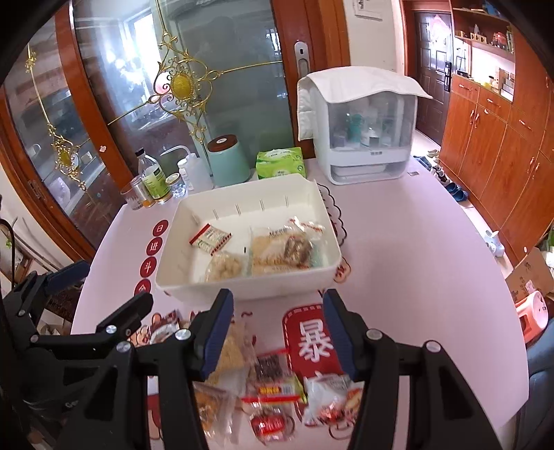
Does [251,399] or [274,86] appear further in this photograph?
[274,86]

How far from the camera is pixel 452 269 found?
0.321 metres

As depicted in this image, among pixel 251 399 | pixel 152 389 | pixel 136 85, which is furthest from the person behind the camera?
pixel 136 85

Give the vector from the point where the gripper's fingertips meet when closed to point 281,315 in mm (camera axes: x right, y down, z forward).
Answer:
(5, 92, 209)

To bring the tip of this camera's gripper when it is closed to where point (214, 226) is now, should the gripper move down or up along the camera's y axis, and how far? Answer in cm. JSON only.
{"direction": "up", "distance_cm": 6.5}

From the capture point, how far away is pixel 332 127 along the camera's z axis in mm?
402

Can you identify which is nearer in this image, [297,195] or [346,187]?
[297,195]

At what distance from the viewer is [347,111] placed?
38.3cm

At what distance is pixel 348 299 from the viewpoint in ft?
1.102

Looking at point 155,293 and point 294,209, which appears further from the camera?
point 294,209

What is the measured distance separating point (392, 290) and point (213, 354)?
34.7 cm

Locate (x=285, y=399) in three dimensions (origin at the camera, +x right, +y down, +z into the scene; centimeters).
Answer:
(1.0, 22.1, 22.8)

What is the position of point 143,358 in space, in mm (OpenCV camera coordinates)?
(-54, 48, 62)

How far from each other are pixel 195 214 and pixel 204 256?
118mm

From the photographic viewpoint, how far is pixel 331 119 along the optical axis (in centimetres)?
38.7

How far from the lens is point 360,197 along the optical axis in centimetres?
49.0

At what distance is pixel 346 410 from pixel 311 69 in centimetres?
71.9

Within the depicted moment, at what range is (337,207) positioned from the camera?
48.0 centimetres

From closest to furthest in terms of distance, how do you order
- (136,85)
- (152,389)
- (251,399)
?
(251,399), (152,389), (136,85)

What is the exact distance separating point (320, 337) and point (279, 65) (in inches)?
25.36

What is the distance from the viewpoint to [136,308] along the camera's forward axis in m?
0.108

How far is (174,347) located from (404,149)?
1.885ft

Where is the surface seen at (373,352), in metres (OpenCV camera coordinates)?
(0.036, 0.043, 0.066)

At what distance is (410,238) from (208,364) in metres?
0.449

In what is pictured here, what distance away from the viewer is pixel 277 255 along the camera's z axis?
377mm

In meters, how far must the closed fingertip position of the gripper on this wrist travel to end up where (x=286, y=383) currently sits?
0.201

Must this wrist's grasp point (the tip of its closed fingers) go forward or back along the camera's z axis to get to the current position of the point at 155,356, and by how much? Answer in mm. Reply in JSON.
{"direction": "back", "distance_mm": 64}
